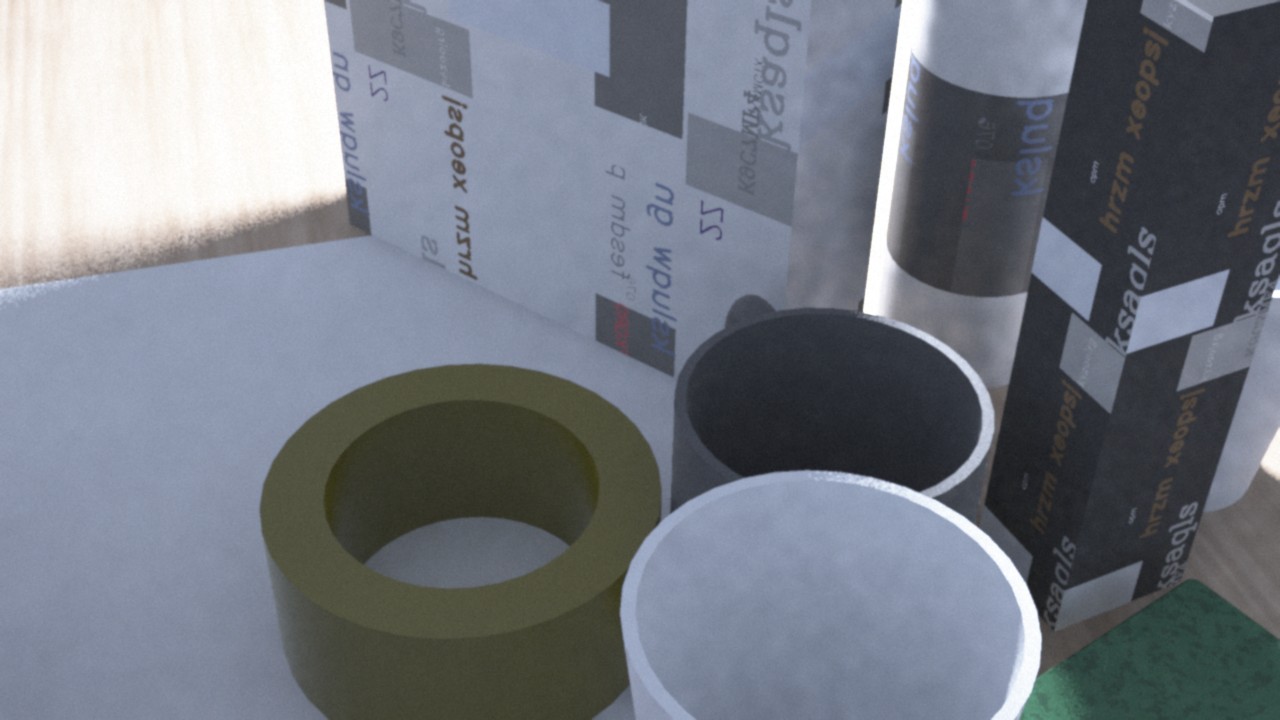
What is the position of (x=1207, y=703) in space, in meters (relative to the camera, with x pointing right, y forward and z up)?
(0.147, 0.413, -0.089)

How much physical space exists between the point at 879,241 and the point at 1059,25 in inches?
6.61

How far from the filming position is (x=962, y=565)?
0.339 m

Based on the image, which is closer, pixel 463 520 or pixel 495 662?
pixel 495 662

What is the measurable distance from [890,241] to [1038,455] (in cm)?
12.1

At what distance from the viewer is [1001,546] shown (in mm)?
479

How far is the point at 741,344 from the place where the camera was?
45.5 centimetres

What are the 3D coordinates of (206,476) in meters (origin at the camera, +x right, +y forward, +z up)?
(-0.140, 0.512, -0.038)

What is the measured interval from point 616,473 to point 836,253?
0.124 m

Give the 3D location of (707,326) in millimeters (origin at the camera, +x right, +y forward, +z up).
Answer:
(23, 531, 11)

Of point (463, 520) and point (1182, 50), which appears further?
point (463, 520)

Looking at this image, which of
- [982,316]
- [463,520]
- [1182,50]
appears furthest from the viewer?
[982,316]

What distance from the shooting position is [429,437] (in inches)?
18.71

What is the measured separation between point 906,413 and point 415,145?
215 mm

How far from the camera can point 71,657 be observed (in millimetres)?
452

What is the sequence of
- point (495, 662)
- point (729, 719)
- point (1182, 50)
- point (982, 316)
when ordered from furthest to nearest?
point (982, 316) → point (495, 662) → point (729, 719) → point (1182, 50)

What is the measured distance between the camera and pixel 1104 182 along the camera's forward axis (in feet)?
1.283

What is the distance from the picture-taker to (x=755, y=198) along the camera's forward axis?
489 millimetres

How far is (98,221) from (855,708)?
39.0 cm

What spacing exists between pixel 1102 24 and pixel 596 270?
0.720ft

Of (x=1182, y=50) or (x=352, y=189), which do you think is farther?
(x=352, y=189)

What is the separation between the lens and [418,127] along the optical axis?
1.872ft

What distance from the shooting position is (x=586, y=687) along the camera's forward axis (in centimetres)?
42.7
